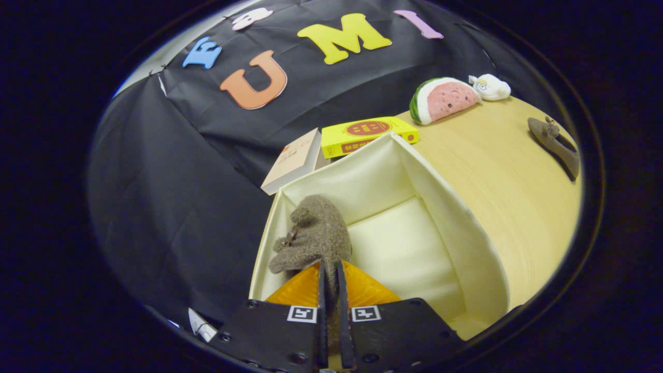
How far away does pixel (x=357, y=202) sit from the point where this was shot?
10.8 in
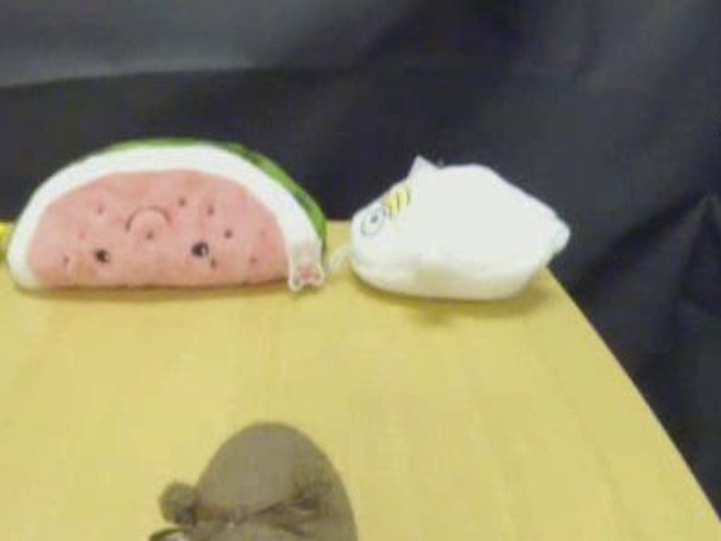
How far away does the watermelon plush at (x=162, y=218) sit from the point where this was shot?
19.7 in
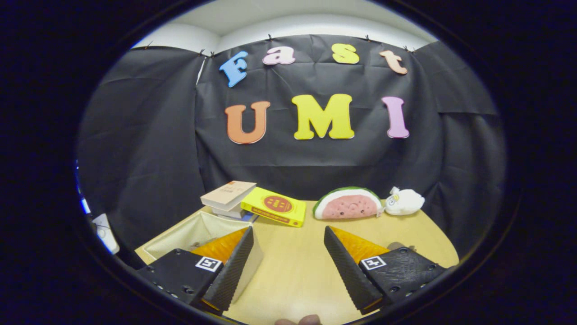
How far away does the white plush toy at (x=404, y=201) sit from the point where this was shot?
18.5 in
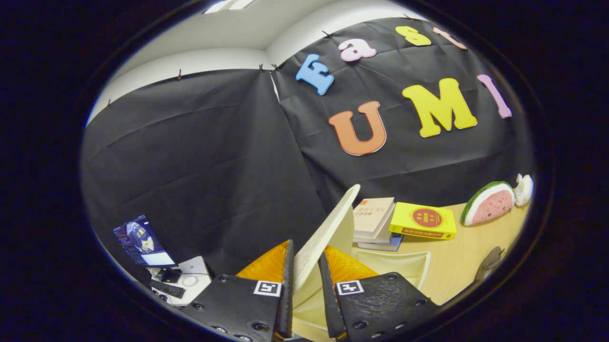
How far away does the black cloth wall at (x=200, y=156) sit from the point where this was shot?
26.9 in
